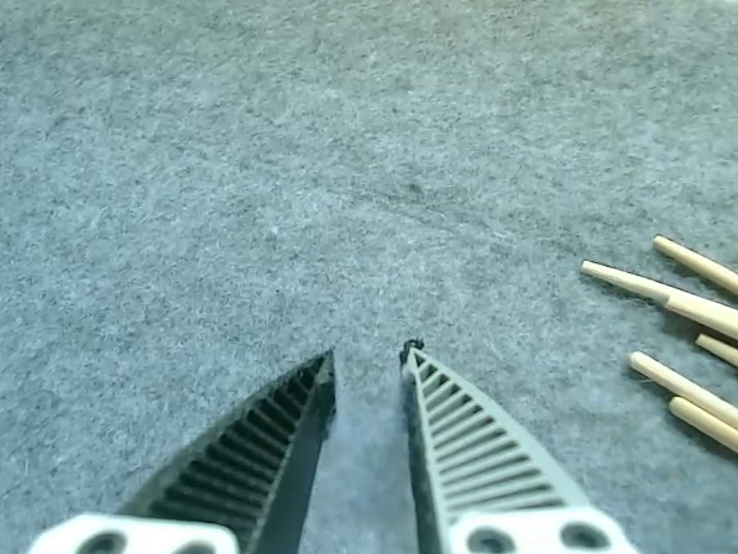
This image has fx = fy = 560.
(1) Estimate the distance between the camera and pixel [32, 88]. Tell me briefly.
Solution: From the lens, pixel [32, 88] is about 12.8 in away.
(2) Distance from pixel [32, 88] to pixel [46, 187]? Answer in a sentence.
Solution: The real-world distance between pixel [46, 187] and pixel [32, 88] is approximately 3.6 in.
(3) I want to know how far pixel [611, 552] is from the camera. Tell me briefly.
Solution: The range from the camera to pixel [611, 552] is 2.9 in.
(4) Which one is deeper in the image, pixel [675, 375] or pixel [330, 221]? Answer in a sentence.
Solution: In terms of distance to the camera, between pixel [330, 221] and pixel [675, 375] the larger belongs to pixel [330, 221].
(5) How far does pixel [46, 187] lie from the point of view of this shot? Tell me briefly.
Solution: Along the camera's viewing axis, pixel [46, 187] is 10.9 in out.
(6) Verify: pixel [273, 312] has smaller depth from the camera than pixel [351, 482]. Return a boolean.
Solution: False
